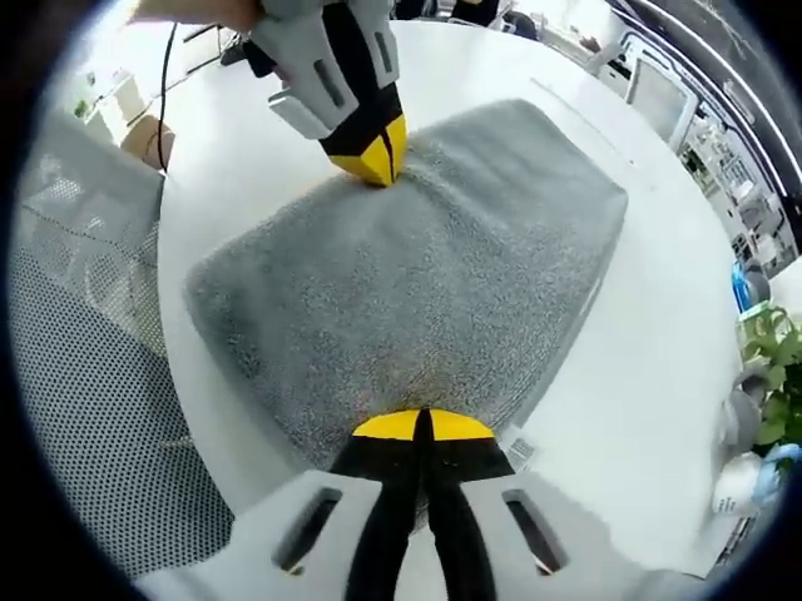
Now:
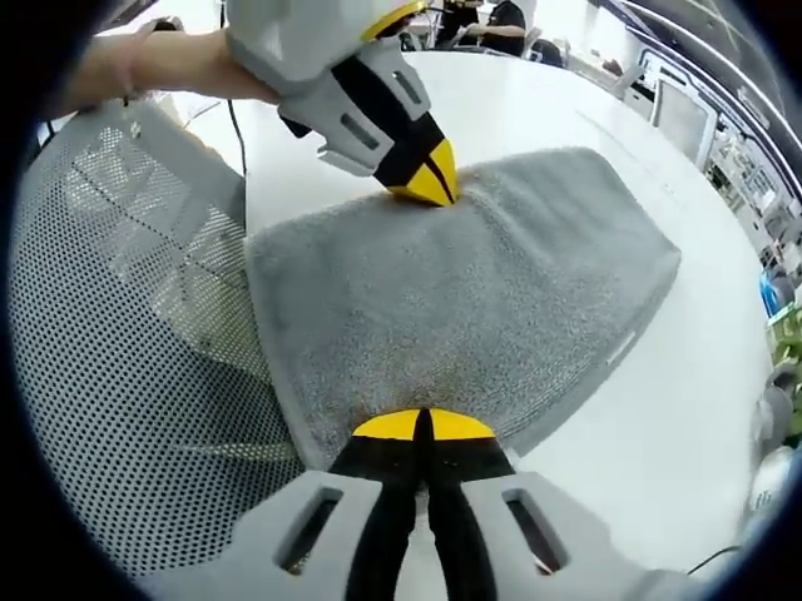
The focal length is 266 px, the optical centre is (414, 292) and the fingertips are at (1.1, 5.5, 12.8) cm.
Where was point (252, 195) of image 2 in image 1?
[169, 220]
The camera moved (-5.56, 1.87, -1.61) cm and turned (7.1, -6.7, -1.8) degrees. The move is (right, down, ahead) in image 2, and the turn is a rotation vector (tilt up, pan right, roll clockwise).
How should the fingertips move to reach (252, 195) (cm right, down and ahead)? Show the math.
Match in image 1: (169, 220)
Lens distortion: too large to triangulate
Depth ≈ 19.9 cm
Right of the camera ≈ -14.9 cm
Down from the camera ≈ -8.8 cm
Offset = (right, down, depth) − fingertips = (-14.9, -8.8, 19.9) − (1.1, 5.5, 12.8) = (-16.0, -14.3, 7.1) cm
Between the fingers? no
